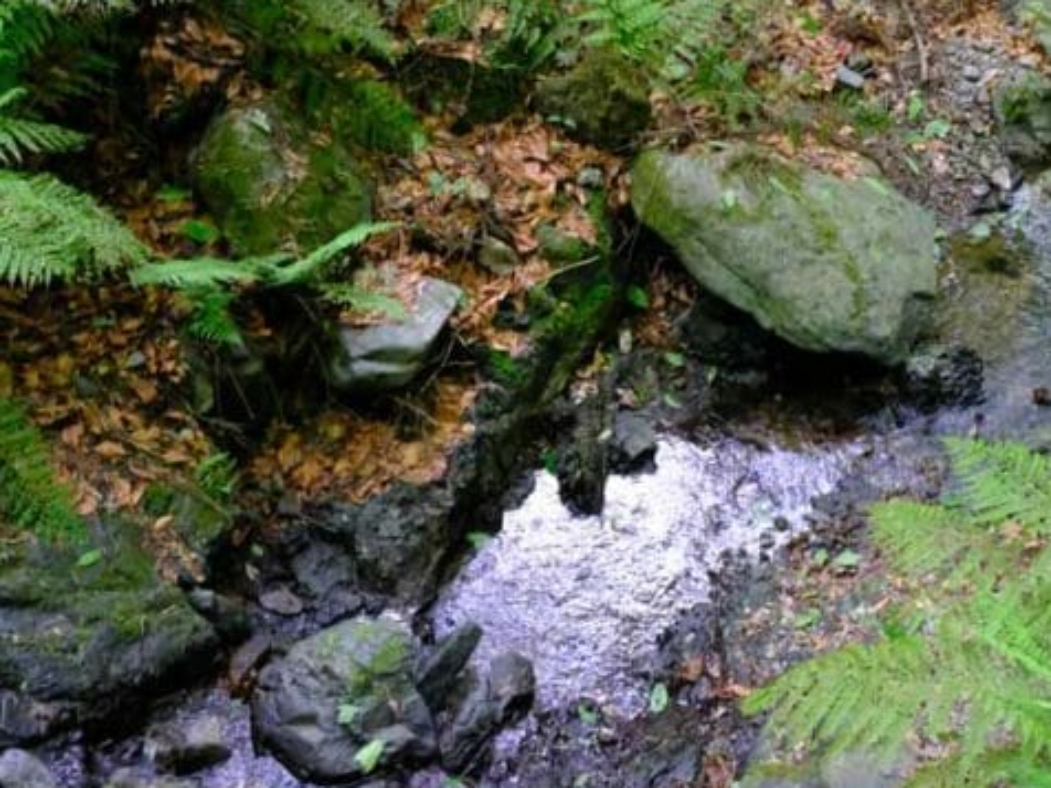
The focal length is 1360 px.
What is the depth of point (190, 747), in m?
4.16
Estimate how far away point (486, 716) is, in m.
4.30
